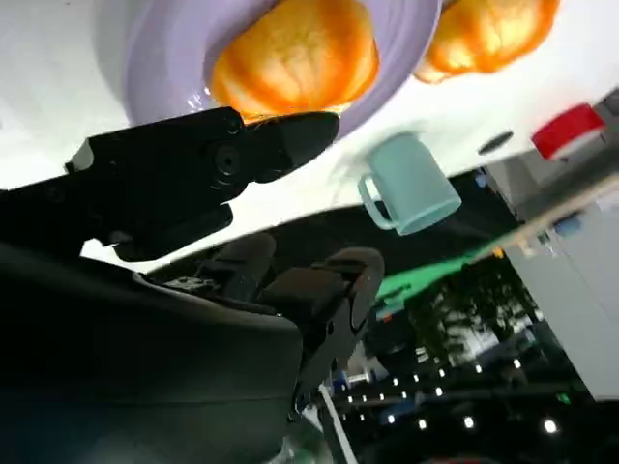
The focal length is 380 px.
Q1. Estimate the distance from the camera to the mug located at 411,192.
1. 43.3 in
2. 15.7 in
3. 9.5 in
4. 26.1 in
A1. 2.

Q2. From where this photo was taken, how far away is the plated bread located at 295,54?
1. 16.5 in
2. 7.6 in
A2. 2.

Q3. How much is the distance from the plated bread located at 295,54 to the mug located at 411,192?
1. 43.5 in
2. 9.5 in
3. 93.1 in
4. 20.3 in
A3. 2.

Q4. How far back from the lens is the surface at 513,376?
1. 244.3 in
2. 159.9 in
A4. 2.

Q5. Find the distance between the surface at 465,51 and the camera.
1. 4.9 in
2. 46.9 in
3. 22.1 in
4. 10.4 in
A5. 4.

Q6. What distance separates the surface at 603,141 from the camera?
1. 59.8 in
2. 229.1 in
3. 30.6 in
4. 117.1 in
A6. 1.

